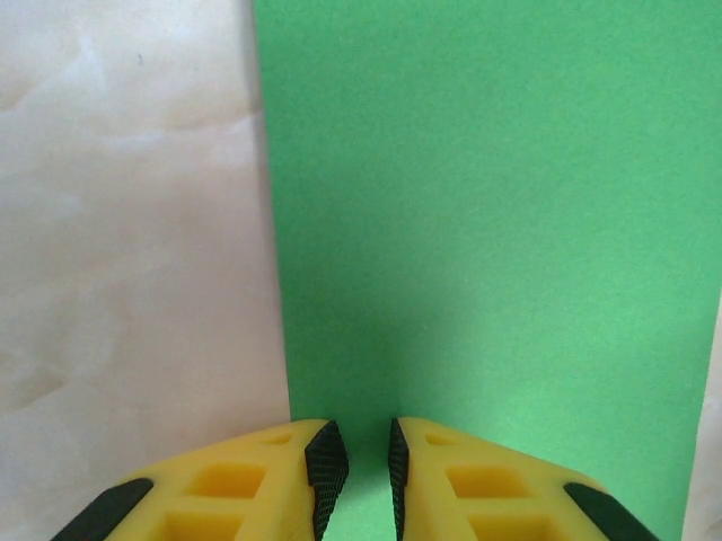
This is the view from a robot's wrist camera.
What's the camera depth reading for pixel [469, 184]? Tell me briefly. Measured from the camera, pixel [469, 184] is 7.8 centimeters away.
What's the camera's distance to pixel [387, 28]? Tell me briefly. The camera's distance to pixel [387, 28] comes out to 6.9 centimeters.
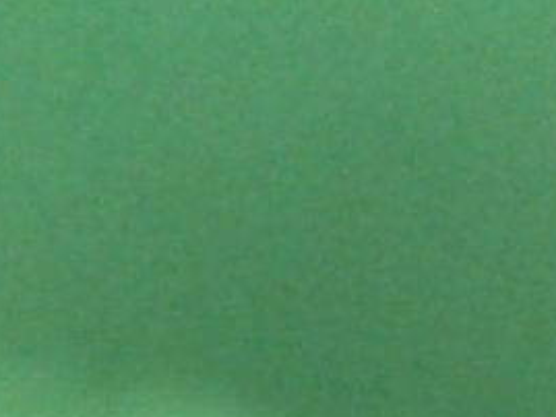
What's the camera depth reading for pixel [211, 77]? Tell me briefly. Measured from the camera, pixel [211, 77] is 8.3 centimeters away.
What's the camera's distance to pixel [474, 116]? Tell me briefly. The camera's distance to pixel [474, 116] comes out to 8.0 centimeters.
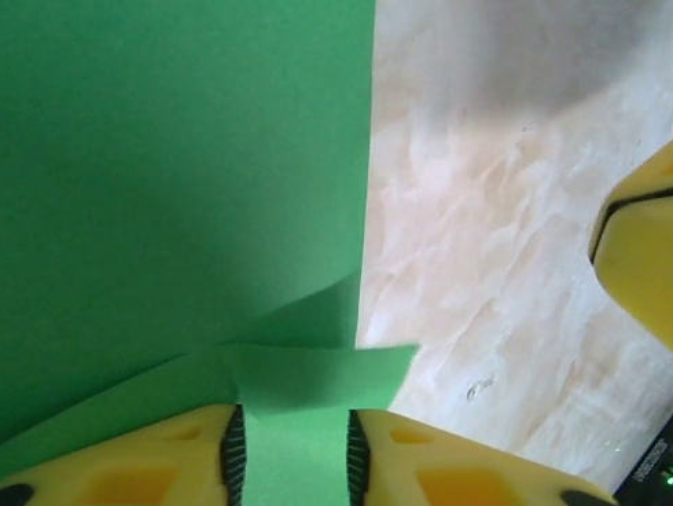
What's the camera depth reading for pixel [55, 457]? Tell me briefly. Measured from the camera, pixel [55, 457] is 7.2 centimeters away.
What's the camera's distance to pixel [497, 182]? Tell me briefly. The camera's distance to pixel [497, 182] comes out to 13.4 centimeters.
